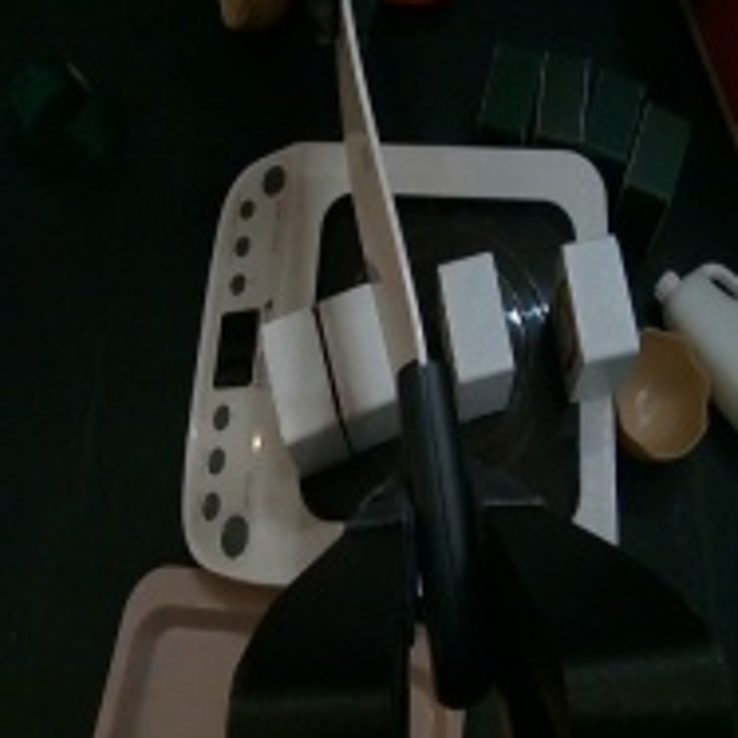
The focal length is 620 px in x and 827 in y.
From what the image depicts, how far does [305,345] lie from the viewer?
0.23 metres

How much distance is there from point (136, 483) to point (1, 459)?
69 mm

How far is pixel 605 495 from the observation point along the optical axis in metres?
0.23

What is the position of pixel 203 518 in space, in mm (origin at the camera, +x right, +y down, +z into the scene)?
(-69, 47, 264)

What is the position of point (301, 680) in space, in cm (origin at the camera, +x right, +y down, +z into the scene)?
(-0.8, 2.8, 7.2)

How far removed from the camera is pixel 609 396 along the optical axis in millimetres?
245

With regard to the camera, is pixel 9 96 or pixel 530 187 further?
pixel 9 96

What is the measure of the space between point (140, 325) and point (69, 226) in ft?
0.21

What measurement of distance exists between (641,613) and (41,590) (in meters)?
0.29

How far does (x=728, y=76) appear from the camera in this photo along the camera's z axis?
12.09 inches

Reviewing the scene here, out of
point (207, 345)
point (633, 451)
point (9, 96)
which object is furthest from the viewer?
point (9, 96)

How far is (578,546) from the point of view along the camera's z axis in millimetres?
92

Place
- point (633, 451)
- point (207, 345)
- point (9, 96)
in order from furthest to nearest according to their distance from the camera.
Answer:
point (9, 96), point (207, 345), point (633, 451)

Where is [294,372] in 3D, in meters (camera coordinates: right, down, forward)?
(-0.027, 0.001, 0.229)

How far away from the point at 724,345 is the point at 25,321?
0.34m

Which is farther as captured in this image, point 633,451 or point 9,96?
point 9,96

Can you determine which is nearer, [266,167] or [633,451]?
[633,451]

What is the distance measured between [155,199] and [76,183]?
0.153 feet

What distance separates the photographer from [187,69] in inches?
14.48

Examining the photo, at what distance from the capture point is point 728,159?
0.31 m

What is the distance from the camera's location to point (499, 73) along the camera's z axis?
0.29m

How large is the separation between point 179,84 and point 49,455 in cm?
16.9

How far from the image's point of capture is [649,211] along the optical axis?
27.3cm
